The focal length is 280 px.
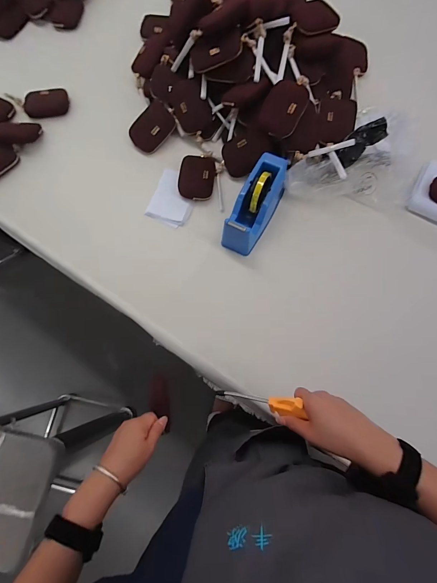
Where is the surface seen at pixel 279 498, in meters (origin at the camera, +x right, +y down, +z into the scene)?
(0.063, 0.215, 0.292)

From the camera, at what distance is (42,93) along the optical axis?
0.771m

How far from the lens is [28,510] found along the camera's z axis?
2.383ft

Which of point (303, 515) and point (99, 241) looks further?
point (99, 241)

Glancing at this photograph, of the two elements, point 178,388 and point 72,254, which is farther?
point 178,388

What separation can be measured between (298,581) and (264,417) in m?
0.368

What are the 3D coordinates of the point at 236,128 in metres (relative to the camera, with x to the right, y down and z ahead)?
(0.044, -0.391, 0.674)

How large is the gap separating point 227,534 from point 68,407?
1.360m

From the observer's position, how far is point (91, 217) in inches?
26.67

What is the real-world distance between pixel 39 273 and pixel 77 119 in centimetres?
117.7

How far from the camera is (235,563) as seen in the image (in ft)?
0.717

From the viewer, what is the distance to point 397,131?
1.970ft

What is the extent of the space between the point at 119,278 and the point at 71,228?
0.558 ft

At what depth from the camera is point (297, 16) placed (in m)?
0.630

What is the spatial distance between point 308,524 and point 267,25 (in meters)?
0.883

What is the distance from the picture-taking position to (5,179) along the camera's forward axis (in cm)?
71.9

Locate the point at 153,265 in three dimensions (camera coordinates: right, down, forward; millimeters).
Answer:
(-153, -62, 665)

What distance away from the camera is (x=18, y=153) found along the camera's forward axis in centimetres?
72.7

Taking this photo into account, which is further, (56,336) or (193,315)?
(56,336)

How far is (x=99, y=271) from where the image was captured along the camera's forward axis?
661mm

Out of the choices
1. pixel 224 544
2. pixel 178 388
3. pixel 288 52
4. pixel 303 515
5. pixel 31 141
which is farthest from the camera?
pixel 178 388

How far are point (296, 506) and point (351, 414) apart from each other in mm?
155

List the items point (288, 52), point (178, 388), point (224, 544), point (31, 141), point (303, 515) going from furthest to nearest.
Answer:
point (178, 388)
point (31, 141)
point (288, 52)
point (303, 515)
point (224, 544)
